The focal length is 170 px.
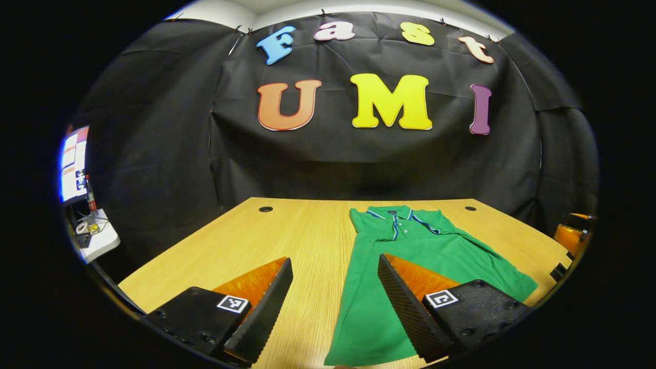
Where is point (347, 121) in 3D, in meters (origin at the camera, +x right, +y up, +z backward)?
(0.078, 0.304, -0.604)

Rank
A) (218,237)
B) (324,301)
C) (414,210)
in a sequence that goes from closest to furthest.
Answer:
(324,301) → (218,237) → (414,210)

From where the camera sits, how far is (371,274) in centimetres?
25.2

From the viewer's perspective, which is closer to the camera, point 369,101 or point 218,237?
point 218,237

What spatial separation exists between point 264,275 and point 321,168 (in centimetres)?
58.8

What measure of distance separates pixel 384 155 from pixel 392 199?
220 mm

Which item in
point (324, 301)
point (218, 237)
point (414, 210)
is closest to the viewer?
point (324, 301)

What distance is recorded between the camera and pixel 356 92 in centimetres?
56.9

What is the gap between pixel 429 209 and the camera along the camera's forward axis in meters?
0.556

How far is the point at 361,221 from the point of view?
0.467 meters

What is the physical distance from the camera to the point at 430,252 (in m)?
0.293

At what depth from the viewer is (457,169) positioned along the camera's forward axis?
1.979 feet

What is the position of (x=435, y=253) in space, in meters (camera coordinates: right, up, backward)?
(0.242, -0.168, -0.287)

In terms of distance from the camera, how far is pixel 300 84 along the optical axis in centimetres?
58.0

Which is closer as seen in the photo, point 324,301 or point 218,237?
point 324,301

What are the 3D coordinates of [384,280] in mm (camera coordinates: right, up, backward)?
(46, -85, -108)

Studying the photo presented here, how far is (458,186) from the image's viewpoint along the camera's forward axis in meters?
0.625

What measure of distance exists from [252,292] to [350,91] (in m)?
0.740

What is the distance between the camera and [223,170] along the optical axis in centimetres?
68.2

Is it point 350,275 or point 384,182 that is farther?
point 384,182

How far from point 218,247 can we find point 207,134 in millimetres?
656

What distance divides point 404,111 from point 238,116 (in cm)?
73.2

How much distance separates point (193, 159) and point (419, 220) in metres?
0.962
